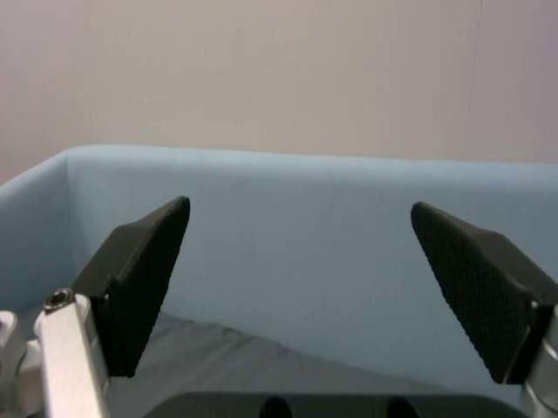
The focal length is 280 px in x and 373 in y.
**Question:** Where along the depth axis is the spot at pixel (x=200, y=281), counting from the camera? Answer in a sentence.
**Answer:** Looking through the camera, the spot at pixel (x=200, y=281) is about 82.5 centimetres away.

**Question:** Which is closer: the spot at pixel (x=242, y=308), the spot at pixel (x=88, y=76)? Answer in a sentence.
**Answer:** Of the spot at pixel (x=242, y=308) and the spot at pixel (x=88, y=76), nearest the camera position is the spot at pixel (x=242, y=308).

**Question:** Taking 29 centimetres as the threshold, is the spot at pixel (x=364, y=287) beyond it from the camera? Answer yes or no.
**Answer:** yes

